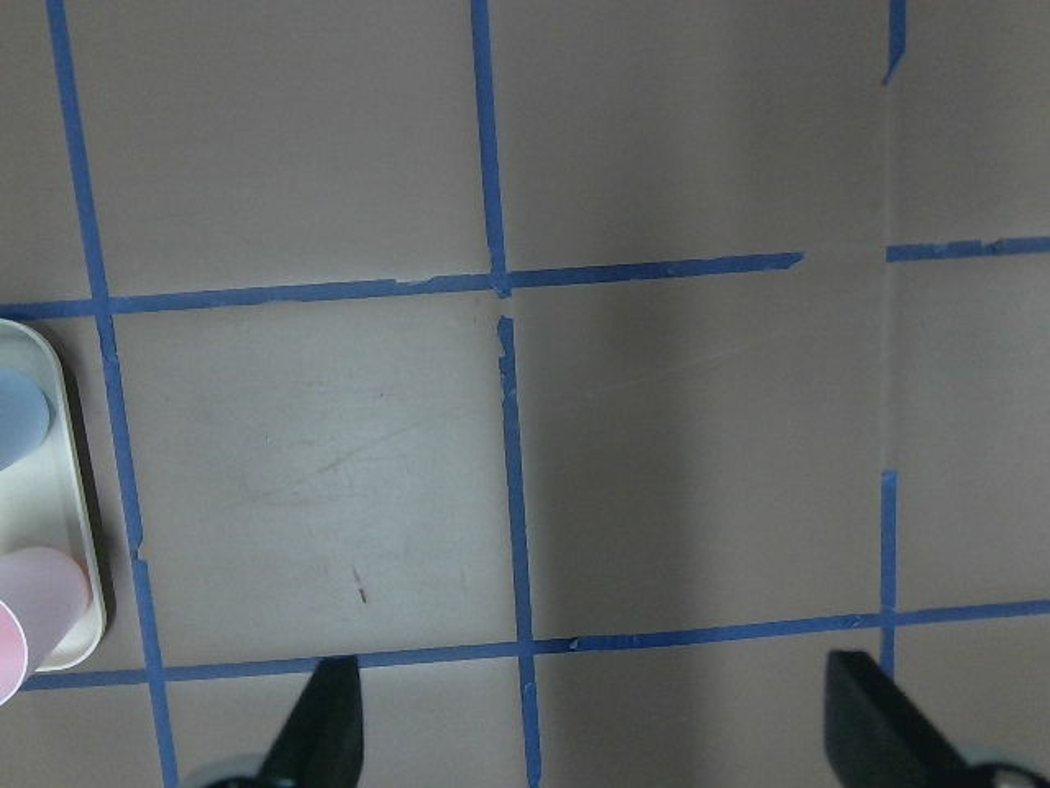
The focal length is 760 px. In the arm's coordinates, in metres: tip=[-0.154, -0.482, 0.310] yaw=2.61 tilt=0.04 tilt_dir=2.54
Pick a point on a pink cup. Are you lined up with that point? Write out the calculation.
Pink cup: pixel (45, 591)
Spot straight below the gripper: (534, 430)
Gap right in the image ≈ -0.284 m
Gap up in the image ≈ -0.080 m
Image right, in the arm's axes = (cos(yaw), sin(yaw)) = (cos(2.61), sin(2.61)) = (-0.862, 0.507)
Image up, in the arm's axes = (-sin(yaw), cos(yaw)) = (-0.507, -0.862)
Move = gap right * image right + gap up * image up = -0.284 * (-0.862, 0.507) + (-0.080) * (-0.507, -0.862) = (0.285, -0.075) m
Goal = tip + move = (-0.154, -0.482) + (0.285, -0.075) = (0.131, -0.557) m
Length of the move = sqrt(0.285^2 + (-0.075)^2) = 0.295 m
Lined up (within 0.02 m)? 0.295 >= 0.02, so no
